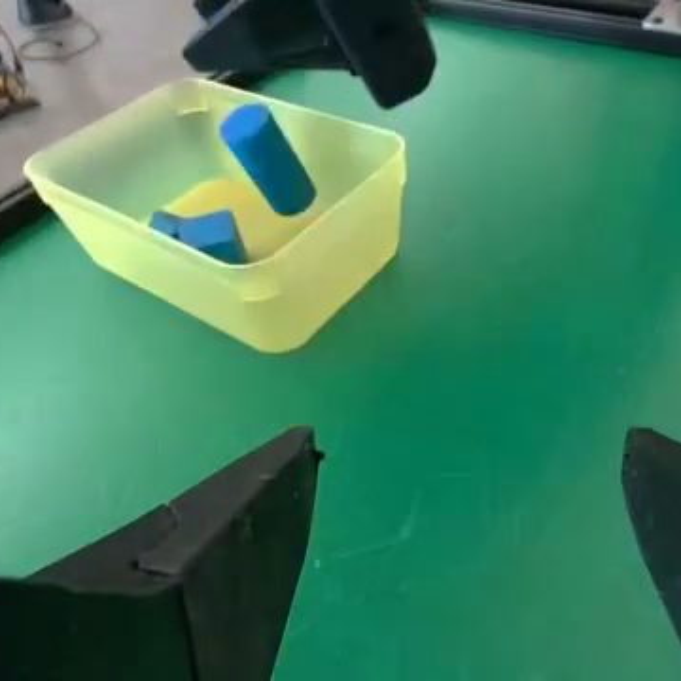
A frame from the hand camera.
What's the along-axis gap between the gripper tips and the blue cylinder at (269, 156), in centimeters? 25.1 centimeters
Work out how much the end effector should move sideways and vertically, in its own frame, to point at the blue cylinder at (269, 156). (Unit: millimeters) Left 91 millimeters; up 39 millimeters
